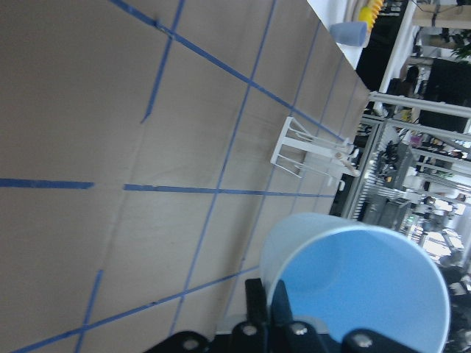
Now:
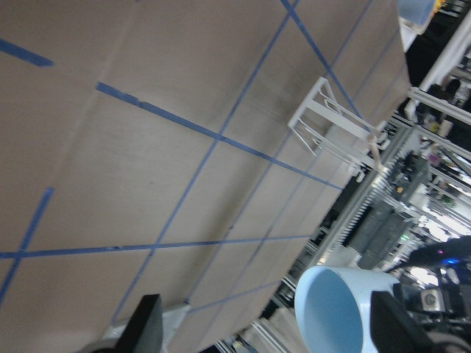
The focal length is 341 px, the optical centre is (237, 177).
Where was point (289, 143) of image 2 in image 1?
[275, 175]
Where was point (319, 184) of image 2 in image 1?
[311, 199]
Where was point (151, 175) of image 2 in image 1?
[171, 237]
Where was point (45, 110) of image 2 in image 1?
[91, 216]
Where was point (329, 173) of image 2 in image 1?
[317, 187]
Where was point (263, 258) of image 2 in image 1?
hidden
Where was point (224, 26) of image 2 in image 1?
[203, 112]
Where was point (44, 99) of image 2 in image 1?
[89, 209]
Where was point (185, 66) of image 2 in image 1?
[181, 150]
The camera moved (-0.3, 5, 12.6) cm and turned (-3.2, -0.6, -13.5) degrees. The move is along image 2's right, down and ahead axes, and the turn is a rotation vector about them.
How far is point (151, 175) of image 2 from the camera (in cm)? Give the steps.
In image 1: (171, 237)
Lens distortion: small
Corrected for the turn = (171, 237) rotated by (3.2, 0.6, 13.5) degrees = (165, 201)
Disparity in y = 201 - 175 = 26 px
Pixels from centre = 201 - 177 = 24 px
Depth = (focal length * move down - pixels from centre * move ahead) / disparity = (341 * 5 - 24 * 12.6) / 26 = (1705 - 302.4) / 26 = 1402.6 / 26 = 53.9 cm
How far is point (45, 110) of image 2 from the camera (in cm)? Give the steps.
In image 1: (91, 216)
Lens distortion: small
Corrected for the turn = (91, 216) rotated by (3.2, 0.6, 13.5) degrees = (93, 162)
Disparity in y = 162 - 110 = 52 px
Pixels from centre = 162 - 177 = -15 px
Depth = (focal length * move down - pixels from centre * move ahead) / disparity = (341 * 5 - (-15) * 12.6) / 52 = (1705 - (-189)) / 52 = 1894 / 52 = 36.4 cm
